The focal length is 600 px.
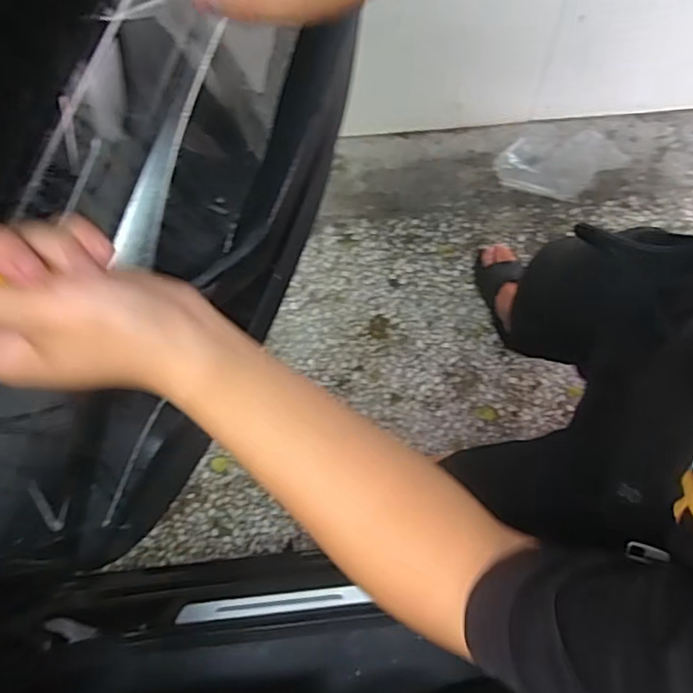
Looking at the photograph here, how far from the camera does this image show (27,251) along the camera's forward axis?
0.266 meters

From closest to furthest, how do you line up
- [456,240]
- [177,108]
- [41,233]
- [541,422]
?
[41,233] < [177,108] < [541,422] < [456,240]

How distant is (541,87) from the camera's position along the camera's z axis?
131.8cm

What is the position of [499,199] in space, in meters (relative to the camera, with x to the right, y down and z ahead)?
(0.359, -0.332, 1.371)

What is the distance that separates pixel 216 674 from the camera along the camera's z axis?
81.7 cm

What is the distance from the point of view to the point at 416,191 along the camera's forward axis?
4.606 ft

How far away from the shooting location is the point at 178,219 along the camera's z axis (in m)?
0.531

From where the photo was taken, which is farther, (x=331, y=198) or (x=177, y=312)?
(x=331, y=198)

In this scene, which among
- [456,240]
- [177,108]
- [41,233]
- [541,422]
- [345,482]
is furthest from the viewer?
[456,240]

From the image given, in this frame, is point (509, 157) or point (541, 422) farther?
point (509, 157)

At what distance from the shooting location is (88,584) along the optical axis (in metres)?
0.902

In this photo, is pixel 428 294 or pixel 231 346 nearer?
pixel 231 346

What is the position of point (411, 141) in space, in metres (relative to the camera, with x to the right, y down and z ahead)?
(0.161, -0.477, 1.427)

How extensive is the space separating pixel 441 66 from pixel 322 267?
18.85 inches

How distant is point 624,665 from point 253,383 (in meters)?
0.214

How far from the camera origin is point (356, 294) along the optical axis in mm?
1339

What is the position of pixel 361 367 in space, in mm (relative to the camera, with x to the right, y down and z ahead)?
(39, 51, 1295)

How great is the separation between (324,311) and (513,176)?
1.759ft

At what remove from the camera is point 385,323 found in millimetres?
1316

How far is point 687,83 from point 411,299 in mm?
783

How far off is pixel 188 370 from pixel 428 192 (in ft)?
3.965

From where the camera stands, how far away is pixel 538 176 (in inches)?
53.93

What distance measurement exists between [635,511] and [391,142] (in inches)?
46.46
